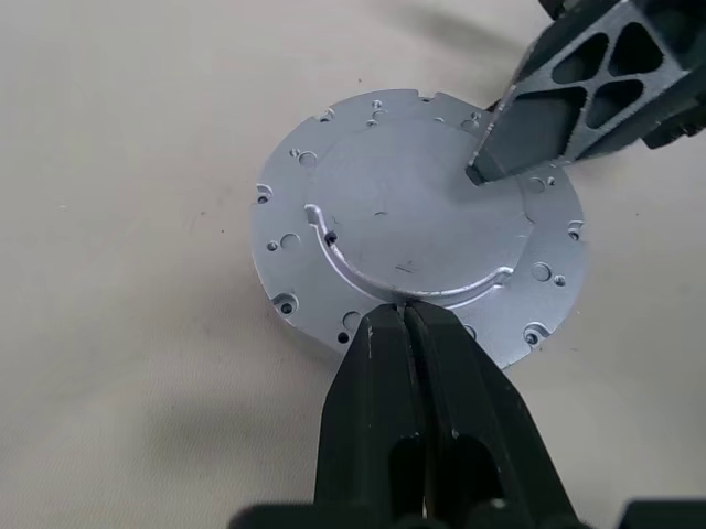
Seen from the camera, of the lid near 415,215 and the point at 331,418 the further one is the lid near 415,215.
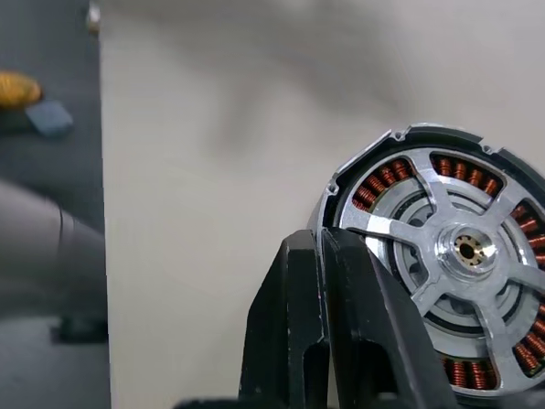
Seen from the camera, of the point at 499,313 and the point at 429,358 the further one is the point at 499,313.
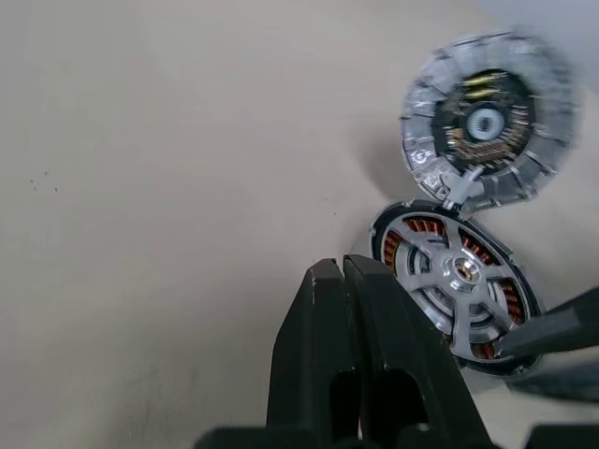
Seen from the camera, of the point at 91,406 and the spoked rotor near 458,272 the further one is the spoked rotor near 458,272.
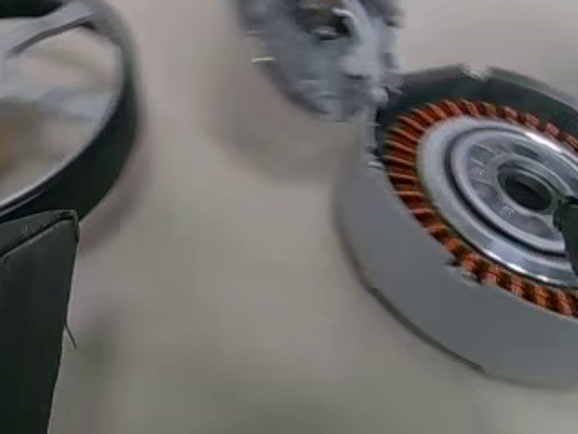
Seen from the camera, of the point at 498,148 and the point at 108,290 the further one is the point at 498,148.
